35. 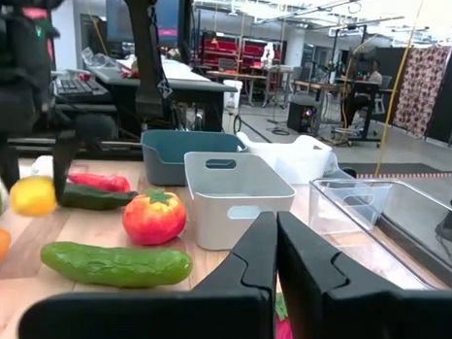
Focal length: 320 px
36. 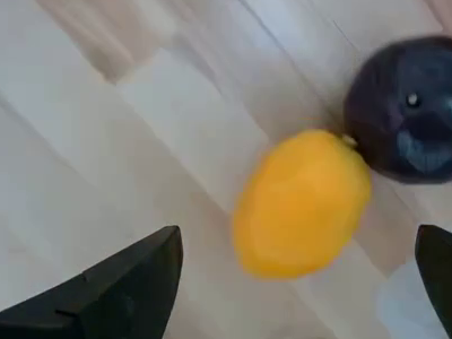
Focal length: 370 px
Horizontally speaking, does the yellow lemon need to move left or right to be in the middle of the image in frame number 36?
Left
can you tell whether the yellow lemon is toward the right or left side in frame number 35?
Left
